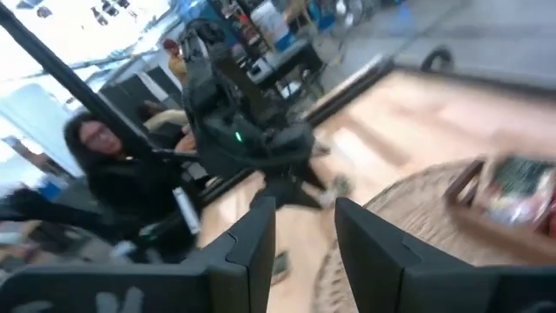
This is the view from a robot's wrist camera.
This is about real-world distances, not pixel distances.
Between the point at (74, 36) and the point at (88, 35), the distance is 17 cm.
Looking through the camera, the point at (367, 31) is about 438 cm away.
The photo places the point at (212, 245) at a depth of 7 cm.
The distance between the lens and the point at (317, 207) is 45 cm.
